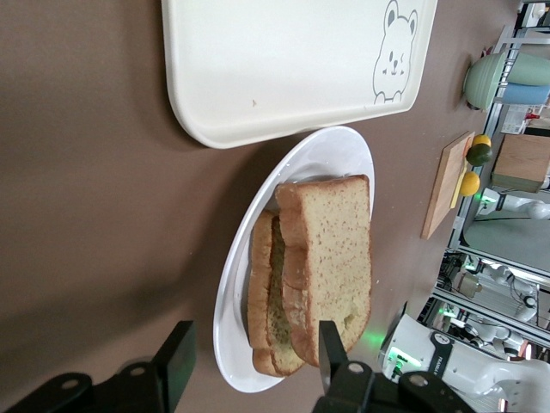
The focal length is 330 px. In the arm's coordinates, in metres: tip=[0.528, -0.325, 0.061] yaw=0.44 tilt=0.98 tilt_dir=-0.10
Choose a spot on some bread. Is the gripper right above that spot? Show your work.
Bread: pixel (325, 215)
Going straight down, the gripper lands at: (213, 308)
Gap right in the image ≈ 0.098 m
Gap up in the image ≈ 0.015 m
Image right, in the arm's axes = (cos(yaw), sin(yaw)) = (cos(0.44), sin(0.44)) = (0.905, 0.426)
Image up, in the arm's axes = (-sin(yaw), cos(yaw)) = (-0.426, 0.905)
Move = gap right · image right + gap up · image up = 0.098 · (0.905, 0.426) + 0.015 · (-0.426, 0.905) = (0.082, 0.055) m
New position = tip + move = (0.528, -0.325) + (0.082, 0.055) = (0.610, -0.270) m
Length of the move = √(0.082² + 0.055²) = 0.099 m
Lined up (within 0.02 m)? 0.099 ≥ 0.02, so no
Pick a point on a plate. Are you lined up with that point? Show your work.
Plate: pixel (333, 152)
Going straight down, the gripper lands at: (213, 308)
Gap right in the image ≈ 0.145 m
Gap up in the image ≈ 0.041 m
Image right, in the arm's axes = (cos(yaw), sin(yaw)) = (cos(0.44), sin(0.44)) = (0.905, 0.426)
Image up, in the arm's axes = (-sin(yaw), cos(yaw)) = (-0.426, 0.905)
Move = gap right · image right + gap up · image up = 0.145 · (0.905, 0.426) + 0.041 · (-0.426, 0.905) = (0.114, 0.099) m
New position = tip + move = (0.528, -0.325) + (0.114, 0.099) = (0.642, -0.226) m
Length of the move = √(0.114² + 0.099²) = 0.151 m
Lined up (within 0.02 m)? 0.151 ≥ 0.02, so no
